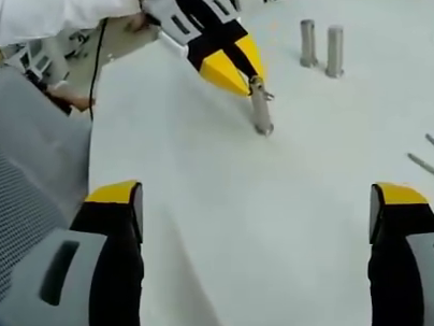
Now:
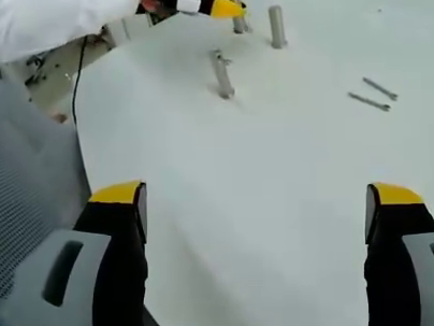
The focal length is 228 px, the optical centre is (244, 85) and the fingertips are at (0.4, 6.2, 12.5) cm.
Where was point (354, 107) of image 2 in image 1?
[412, 171]
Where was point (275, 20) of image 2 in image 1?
[334, 44]
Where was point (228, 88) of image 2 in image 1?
[266, 123]
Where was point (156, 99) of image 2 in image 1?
[181, 117]
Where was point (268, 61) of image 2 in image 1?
[319, 92]
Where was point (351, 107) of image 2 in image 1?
[409, 169]
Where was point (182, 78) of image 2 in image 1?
[215, 96]
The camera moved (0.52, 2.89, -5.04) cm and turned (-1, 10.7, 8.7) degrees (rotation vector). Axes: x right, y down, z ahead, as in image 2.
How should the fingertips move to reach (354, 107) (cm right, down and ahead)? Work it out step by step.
In image 1: (412, 171)
Lens distortion: too large to triangulate
Depth by eye: about 22.7 cm
Right of the camera: about 11.9 cm
Down from the camera: about 2.4 cm
Offset = (right, down, depth) - fingertips = (11.9, 2.4, 22.7) - (0.4, 6.2, 12.5) = (11.5, -3.8, 10.2) cm
If I closed now, would that point be between the fingertips? no
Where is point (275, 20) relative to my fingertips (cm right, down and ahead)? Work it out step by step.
In image 1: (334, 44)
Lens distortion: too large to triangulate
Depth by eye: about 32.8 cm
Right of the camera: about 4.6 cm
Down from the camera: about -9.5 cm
Offset = (right, down, depth) - fingertips = (4.6, -9.5, 32.8) - (0.4, 6.2, 12.5) = (4.2, -15.7, 20.3) cm
If I closed now, would that point be between the fingertips? no
